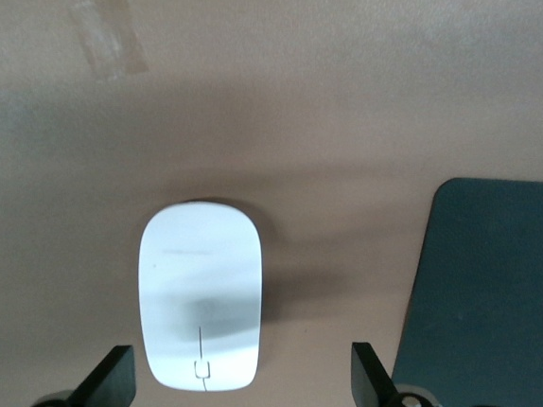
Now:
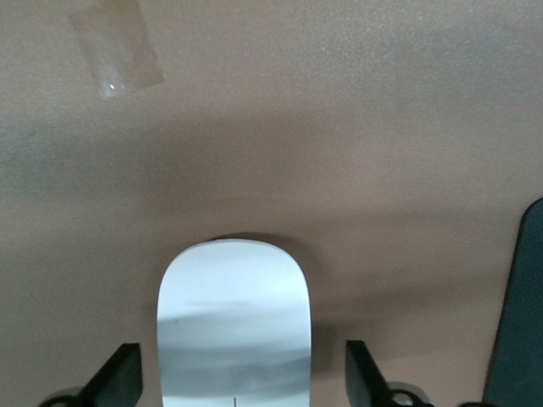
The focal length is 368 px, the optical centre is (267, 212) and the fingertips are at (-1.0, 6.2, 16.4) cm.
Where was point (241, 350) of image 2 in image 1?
[205, 292]
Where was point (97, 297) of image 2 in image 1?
[89, 246]
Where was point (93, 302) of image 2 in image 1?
[85, 250]
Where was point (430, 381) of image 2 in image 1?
[360, 327]
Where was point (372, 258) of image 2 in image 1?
[314, 222]
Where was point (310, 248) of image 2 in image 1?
[265, 211]
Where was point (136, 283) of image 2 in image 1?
[122, 235]
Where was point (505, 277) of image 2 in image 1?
[420, 242]
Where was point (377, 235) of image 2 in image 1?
[320, 203]
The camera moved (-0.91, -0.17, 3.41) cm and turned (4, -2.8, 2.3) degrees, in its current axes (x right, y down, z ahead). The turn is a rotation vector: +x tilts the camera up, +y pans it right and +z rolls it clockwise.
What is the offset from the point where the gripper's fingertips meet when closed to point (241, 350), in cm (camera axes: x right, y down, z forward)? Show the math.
Match in image 1: (205, 292)
Lens distortion: small
With the camera's turn undone = (205, 292) rotated by (-4, 2.8, -2.3) degrees = (226, 321)
Shift in y = 321 − 350 = -29 px
Pixels from centre = 321 − 212 = 109 px
Depth = (focal length × move down − pixels from centre × move ahead) ÷ shift = (368 × (-0.17) − 109 × 3.41) ÷ (-29) = (-62.56 − 371.69) ÷ (-29) = -434.25 ÷ (-29) = 15.0 cm
Right of the camera = (x − centre x) × depth ÷ focal length = (241 − 267) × 15.0 ÷ 368 = -1.1 cm
Down from the camera = (y − centre y) × depth ÷ focal length = (350 − 212) × 15.0 ÷ 368 = 5.6 cm
Offset = (right, down, depth) − fingertips = (-1.1, 5.6, 15.0) − (-1.0, 6.2, 16.4) = (-0.1, -0.6, -1.4) cm
Is that point where the fingertips would close? yes
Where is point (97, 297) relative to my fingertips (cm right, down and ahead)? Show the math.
Match in image 1: (89, 246)
Lens distortion: small
With the camera's turn undone = (89, 246) rotated by (-4, 2.8, -2.3) degrees = (111, 278)
Shift in y = 278 − 297 = -19 px
Pixels from centre = 278 − 212 = 66 px
Depth = (focal length × move down − pixels from centre × move ahead) ÷ shift = (368 × (-0.17) − 66 × 3.41) ÷ (-19) = (-62.56 − 225.06) ÷ (-19) = -287.62 ÷ (-19) = 15.1 cm
Right of the camera = (x − centre x) × depth ÷ focal length = (97 − 267) × 15.1 ÷ 368 = -7.0 cm
Down from the camera = (y − centre y) × depth ÷ focal length = (297 − 212) × 15.1 ÷ 368 = 3.5 cm
Offset = (right, down, depth) − fingertips = (-7.0, 3.5, 15.1) − (-1.0, 6.2, 16.4) = (-6.0, -2.7, -1.3) cm
Is that point where the fingertips would close? no
